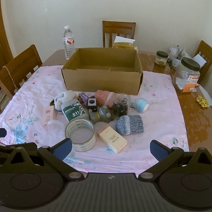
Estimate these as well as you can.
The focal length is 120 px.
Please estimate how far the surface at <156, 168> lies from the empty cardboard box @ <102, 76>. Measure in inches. 15 in
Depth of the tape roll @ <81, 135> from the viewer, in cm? 35 cm
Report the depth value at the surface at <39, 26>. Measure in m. 1.25 m
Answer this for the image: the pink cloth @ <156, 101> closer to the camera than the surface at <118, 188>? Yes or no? No
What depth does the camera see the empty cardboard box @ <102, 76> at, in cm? 41 cm
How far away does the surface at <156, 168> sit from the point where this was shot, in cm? 6 cm
